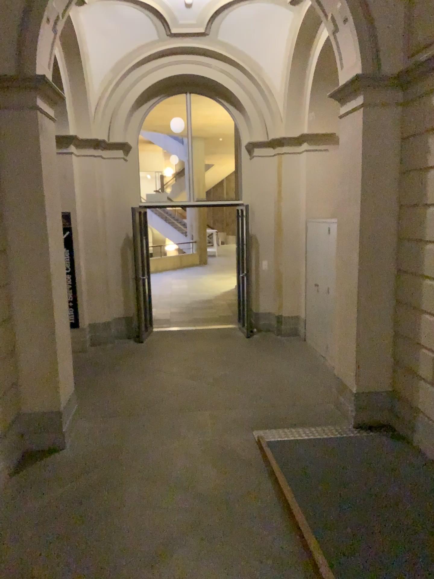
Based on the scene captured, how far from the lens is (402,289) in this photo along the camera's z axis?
4.30 meters

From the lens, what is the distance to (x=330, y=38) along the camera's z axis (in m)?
4.46

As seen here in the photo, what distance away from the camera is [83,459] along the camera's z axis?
4.02 m

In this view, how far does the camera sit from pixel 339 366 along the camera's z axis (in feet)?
15.9

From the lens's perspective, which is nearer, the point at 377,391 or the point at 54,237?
the point at 54,237

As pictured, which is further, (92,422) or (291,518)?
(92,422)

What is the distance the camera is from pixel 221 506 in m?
3.35

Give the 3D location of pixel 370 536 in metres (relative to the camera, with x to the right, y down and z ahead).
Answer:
(0.89, 1.45, 2.78)

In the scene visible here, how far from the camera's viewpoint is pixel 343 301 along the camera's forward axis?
4.55m

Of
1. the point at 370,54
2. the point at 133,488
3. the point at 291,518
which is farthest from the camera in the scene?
the point at 370,54

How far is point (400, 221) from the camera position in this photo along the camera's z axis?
14.0 feet

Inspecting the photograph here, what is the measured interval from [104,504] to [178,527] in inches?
23.9

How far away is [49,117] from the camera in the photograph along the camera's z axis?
13.3 ft

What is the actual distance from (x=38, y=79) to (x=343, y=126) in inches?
103

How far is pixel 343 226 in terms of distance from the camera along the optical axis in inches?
175

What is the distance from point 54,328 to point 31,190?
1.17 m

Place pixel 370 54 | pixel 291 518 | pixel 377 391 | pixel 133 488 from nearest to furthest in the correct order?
pixel 291 518 → pixel 133 488 → pixel 370 54 → pixel 377 391

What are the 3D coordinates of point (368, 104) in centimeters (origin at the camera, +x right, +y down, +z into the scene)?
(130, -152, 410)

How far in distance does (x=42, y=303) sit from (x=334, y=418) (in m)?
2.90

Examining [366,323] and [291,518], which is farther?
[366,323]

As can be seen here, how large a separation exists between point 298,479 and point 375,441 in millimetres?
1004

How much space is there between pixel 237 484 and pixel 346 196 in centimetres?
261

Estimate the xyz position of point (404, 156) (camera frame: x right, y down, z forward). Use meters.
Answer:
(1.60, -1.08, 4.08)
